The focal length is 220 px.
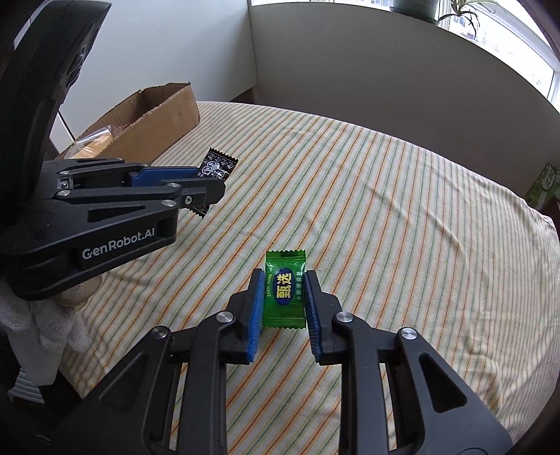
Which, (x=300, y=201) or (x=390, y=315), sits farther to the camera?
(x=300, y=201)

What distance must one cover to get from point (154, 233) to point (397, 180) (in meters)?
0.203

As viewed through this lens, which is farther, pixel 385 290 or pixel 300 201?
pixel 300 201

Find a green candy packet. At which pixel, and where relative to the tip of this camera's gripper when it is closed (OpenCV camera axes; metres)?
[285, 291], offset (0.001, 0.002, -0.013)

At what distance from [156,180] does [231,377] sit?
138 mm

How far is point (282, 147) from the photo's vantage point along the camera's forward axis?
8.75 inches

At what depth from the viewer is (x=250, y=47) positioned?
1.787 feet

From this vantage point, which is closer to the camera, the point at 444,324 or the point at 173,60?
the point at 444,324

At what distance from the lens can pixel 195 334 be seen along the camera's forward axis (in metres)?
0.068

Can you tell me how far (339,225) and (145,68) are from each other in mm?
497

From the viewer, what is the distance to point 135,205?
71 millimetres

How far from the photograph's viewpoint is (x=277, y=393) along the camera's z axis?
0.320 feet

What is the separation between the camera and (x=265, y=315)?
0.366ft

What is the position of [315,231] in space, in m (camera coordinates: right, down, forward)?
(0.026, 0.008, 0.162)

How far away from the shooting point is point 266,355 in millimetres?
112

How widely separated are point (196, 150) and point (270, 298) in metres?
0.197

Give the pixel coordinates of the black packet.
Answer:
(217, 166)

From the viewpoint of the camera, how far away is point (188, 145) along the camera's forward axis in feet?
0.796

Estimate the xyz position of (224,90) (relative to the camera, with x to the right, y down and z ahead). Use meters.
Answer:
(-0.175, -0.401, 0.560)
